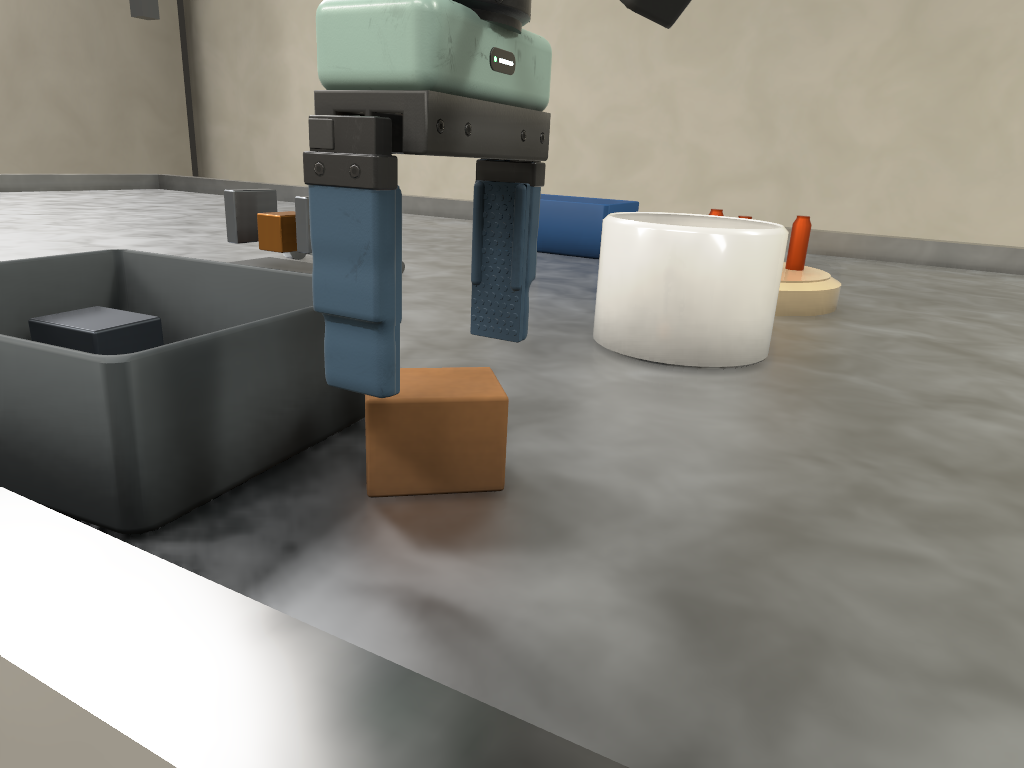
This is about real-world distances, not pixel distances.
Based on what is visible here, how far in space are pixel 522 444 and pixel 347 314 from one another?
14.5 centimetres

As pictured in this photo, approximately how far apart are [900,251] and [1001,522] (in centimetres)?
101.5

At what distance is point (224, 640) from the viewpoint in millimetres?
151

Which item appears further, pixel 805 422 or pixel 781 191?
pixel 781 191

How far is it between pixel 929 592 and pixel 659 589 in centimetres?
9.9

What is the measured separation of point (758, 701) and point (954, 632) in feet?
0.28

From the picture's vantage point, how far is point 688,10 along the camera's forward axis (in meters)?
3.48

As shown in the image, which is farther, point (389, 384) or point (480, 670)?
point (389, 384)

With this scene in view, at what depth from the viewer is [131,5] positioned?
3764 millimetres

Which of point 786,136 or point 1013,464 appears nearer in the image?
point 1013,464

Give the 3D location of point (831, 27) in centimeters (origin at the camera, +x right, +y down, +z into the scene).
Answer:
(146.9, -163.9, 322.0)

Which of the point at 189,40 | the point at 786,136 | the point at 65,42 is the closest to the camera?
the point at 786,136

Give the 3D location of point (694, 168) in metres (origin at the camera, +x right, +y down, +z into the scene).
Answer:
(0.954, -1.127, 3.662)

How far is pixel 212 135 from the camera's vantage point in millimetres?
5227

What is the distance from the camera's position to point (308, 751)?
124 millimetres

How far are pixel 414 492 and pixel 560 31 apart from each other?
4.03m

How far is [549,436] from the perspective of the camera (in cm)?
37.5

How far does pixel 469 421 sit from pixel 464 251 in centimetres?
79.2

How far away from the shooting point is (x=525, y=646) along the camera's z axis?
214 millimetres

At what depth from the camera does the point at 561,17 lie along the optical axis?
3789 millimetres

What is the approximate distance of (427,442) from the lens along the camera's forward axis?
0.29 meters

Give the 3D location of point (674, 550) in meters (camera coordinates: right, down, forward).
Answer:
(0.063, 0.064, 0.271)

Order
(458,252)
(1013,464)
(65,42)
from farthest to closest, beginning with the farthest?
(65,42) → (458,252) → (1013,464)
